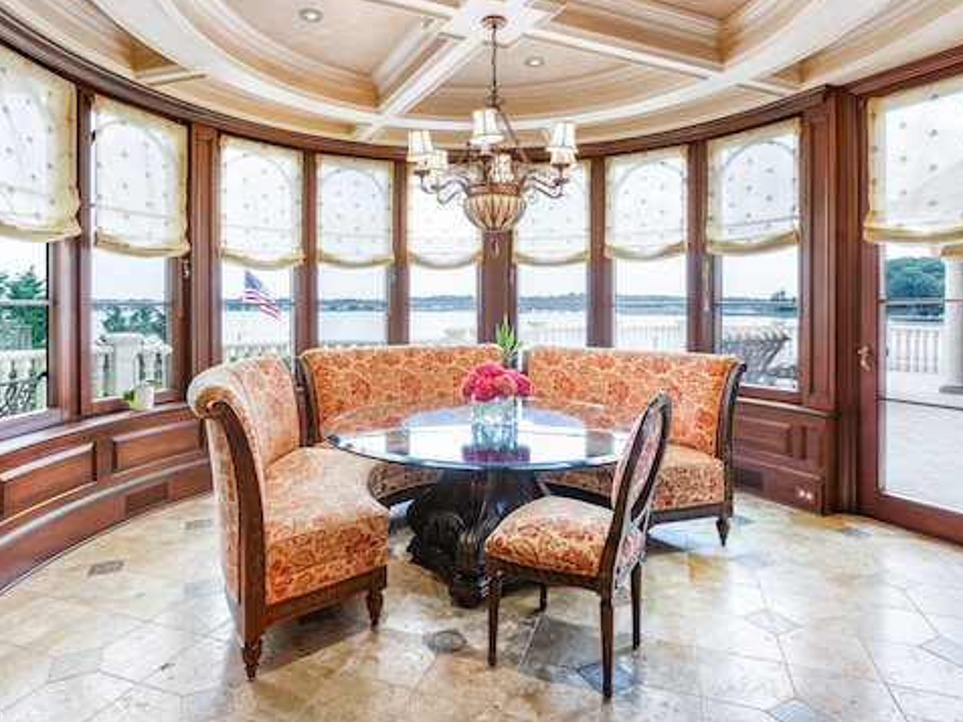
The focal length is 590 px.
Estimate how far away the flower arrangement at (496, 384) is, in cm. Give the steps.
Endpoints: (461, 387), (530, 381)
True size ≈ 33.1 cm
Size in the image = √((530 − 461)² + (387 − 381)²) = 69 px
Depth = focal length × true size ÷ size in the image = 590 × 33.1 ÷ 69 = 283.0 cm
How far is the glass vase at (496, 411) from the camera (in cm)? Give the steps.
Endpoints: (470, 412), (517, 411)
True size ≈ 23.0 cm
Size in the image = √((517 − 470)² + (412 − 411)²) = 47 px
Depth = focal length × true size ÷ size in the image = 590 × 23.0 ÷ 47 = 288.7 cm
